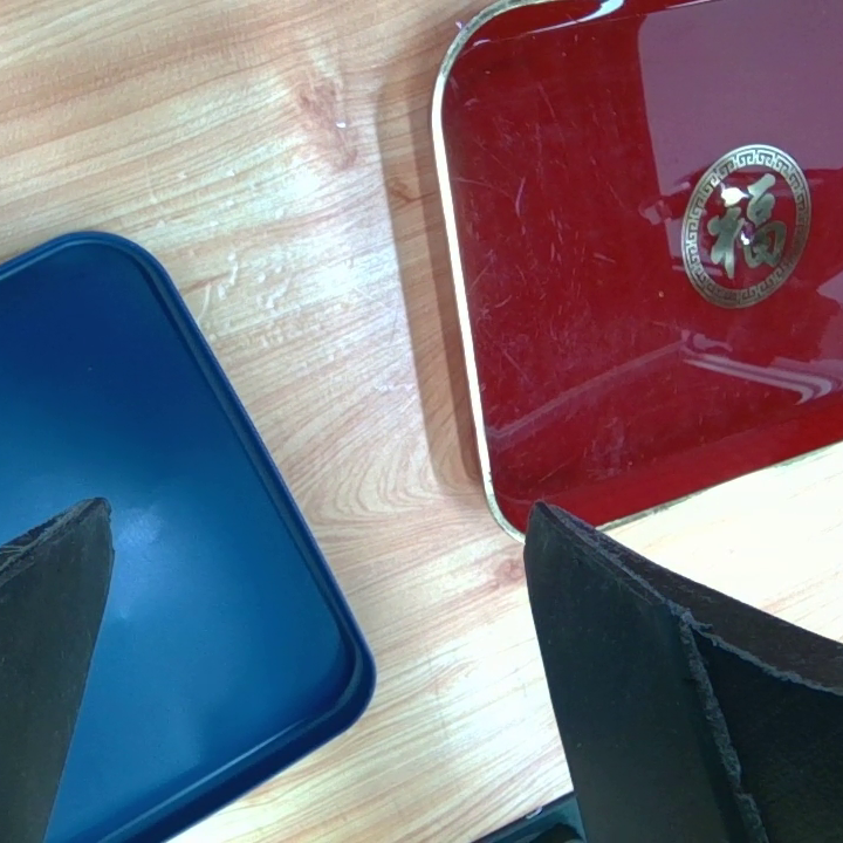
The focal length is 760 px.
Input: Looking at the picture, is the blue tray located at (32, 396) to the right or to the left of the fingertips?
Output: left
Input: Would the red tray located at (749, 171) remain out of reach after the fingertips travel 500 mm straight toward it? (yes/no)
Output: no
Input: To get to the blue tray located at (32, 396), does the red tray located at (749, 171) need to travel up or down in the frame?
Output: down
